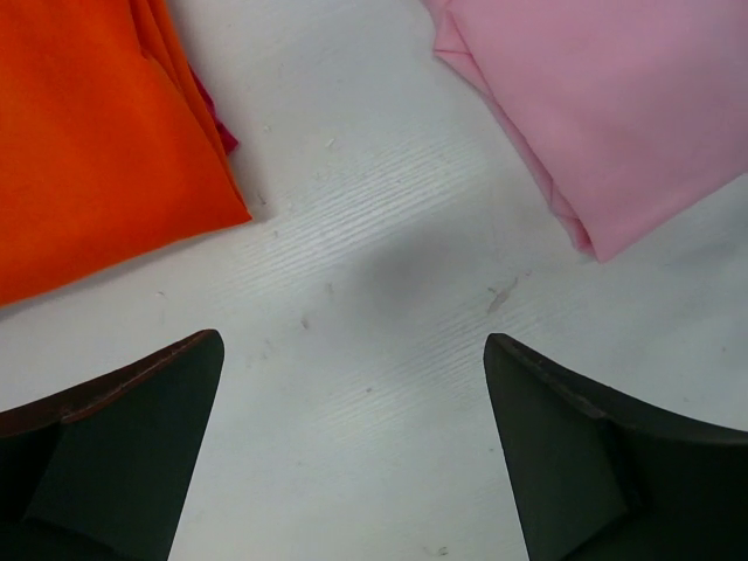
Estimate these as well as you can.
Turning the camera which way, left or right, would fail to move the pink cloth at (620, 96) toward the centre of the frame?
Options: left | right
left
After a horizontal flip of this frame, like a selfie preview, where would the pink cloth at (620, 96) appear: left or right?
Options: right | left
left
